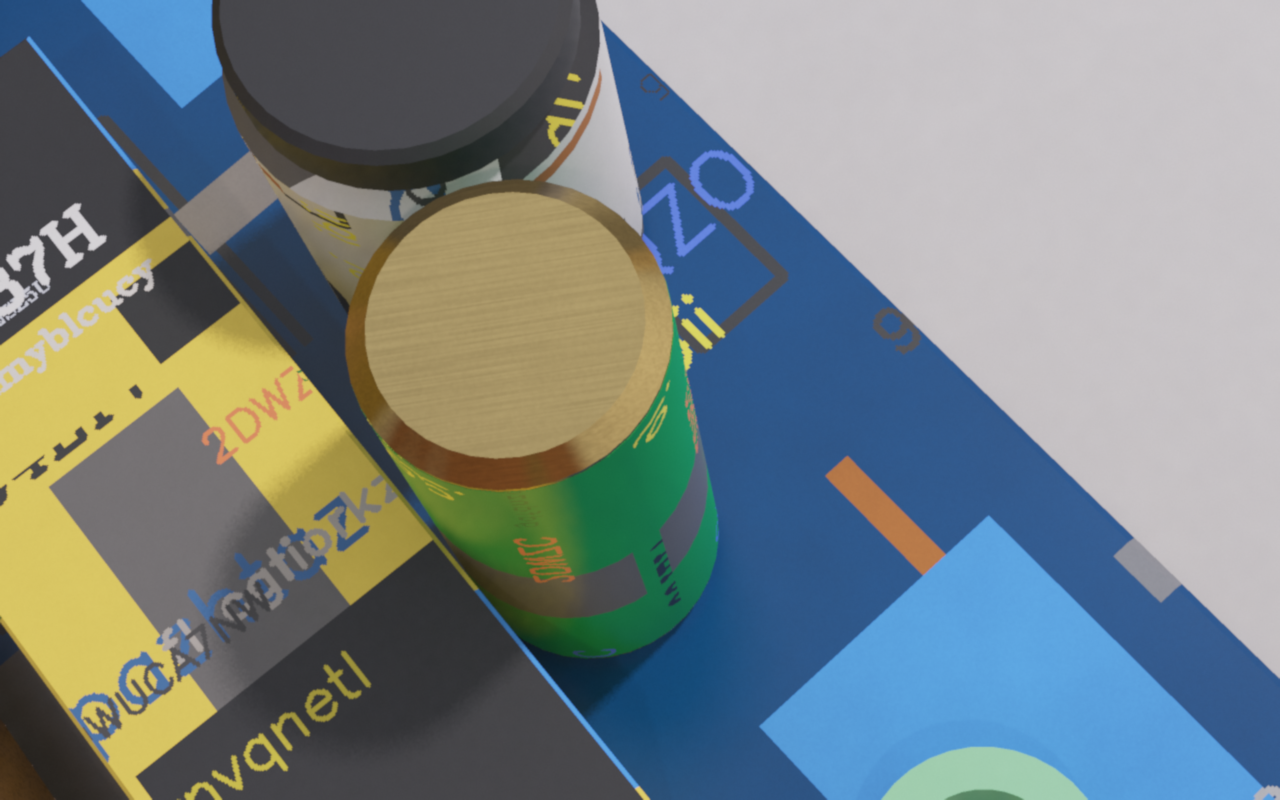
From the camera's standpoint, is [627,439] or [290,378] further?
[290,378]

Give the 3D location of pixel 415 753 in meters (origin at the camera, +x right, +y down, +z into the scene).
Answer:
(-0.039, 0.062, 0.414)

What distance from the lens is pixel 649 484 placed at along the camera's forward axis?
0.40 m

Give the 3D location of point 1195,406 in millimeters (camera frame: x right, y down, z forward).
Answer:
(318, 4, 1354)

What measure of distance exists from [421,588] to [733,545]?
9.6cm

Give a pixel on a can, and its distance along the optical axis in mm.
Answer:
[540,411], 370 mm

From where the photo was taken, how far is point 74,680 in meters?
0.42

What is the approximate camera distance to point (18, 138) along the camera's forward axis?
0.46 metres

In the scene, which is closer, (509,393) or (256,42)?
(509,393)

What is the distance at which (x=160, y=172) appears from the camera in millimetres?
538

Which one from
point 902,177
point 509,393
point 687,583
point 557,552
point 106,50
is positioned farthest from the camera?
point 902,177

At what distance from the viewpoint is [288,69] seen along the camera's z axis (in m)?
0.41

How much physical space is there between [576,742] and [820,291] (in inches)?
5.58

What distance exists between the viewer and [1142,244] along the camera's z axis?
138.7cm

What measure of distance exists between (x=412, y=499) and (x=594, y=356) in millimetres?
145

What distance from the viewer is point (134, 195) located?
1.486 ft

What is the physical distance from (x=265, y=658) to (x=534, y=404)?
0.279 ft

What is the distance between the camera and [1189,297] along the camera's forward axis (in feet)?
4.51
